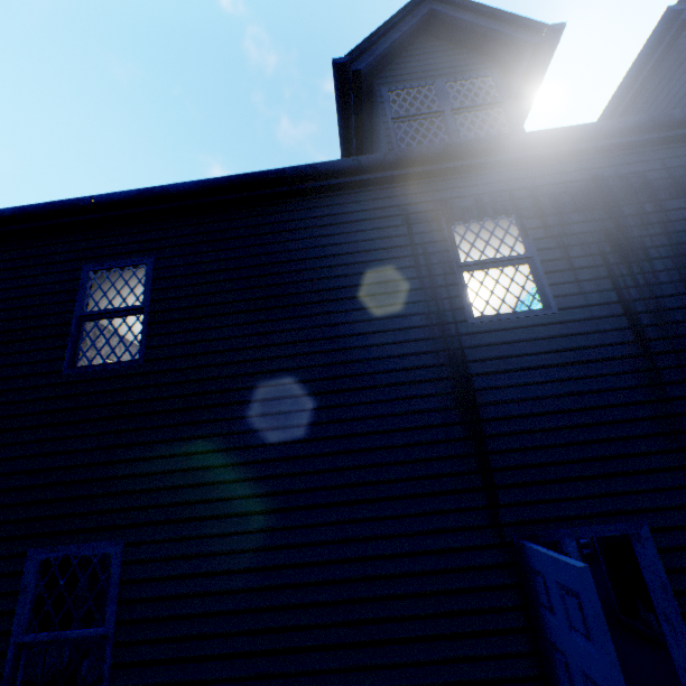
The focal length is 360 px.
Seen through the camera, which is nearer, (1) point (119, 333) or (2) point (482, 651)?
(2) point (482, 651)

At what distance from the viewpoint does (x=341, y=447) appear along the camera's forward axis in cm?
386

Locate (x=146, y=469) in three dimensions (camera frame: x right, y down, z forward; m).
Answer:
(-2.17, 1.39, 3.93)

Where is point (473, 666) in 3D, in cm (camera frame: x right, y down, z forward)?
(113, 280, 313)

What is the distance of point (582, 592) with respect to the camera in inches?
94.1

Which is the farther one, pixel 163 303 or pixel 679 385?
pixel 163 303

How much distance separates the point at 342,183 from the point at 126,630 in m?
5.61

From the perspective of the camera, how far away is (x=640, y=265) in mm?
4369

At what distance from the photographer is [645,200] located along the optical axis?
15.4ft

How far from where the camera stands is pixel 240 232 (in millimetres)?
5004

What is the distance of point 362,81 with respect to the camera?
6035mm

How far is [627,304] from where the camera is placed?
4204 mm

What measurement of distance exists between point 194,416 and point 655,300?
18.0 feet

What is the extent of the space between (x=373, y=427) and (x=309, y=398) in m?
0.79

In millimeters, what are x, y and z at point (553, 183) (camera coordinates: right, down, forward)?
(2857, -2176, 4904)

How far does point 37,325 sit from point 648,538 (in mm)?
7292

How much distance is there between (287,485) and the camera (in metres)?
3.77

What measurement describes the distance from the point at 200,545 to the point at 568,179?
20.8ft

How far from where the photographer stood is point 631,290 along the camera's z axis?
4.26 metres

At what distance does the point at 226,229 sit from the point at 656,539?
5.94 metres

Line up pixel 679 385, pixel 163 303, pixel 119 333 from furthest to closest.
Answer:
pixel 119 333
pixel 163 303
pixel 679 385

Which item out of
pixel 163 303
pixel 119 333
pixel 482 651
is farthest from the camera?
pixel 119 333

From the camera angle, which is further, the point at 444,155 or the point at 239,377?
the point at 444,155
